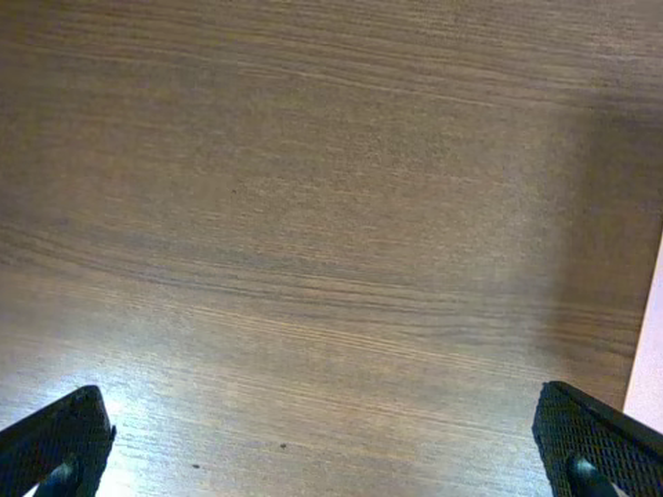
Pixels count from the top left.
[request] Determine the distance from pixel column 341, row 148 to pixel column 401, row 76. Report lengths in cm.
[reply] About 6.5 centimeters.
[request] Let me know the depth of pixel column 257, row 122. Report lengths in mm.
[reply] About 328 millimeters.
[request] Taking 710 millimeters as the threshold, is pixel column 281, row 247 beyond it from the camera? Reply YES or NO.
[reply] NO.
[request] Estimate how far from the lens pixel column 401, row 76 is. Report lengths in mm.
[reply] About 315 millimeters.
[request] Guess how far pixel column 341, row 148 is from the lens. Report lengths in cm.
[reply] About 32.3 centimeters.
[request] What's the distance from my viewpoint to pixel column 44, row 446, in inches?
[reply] About 2.9 inches.
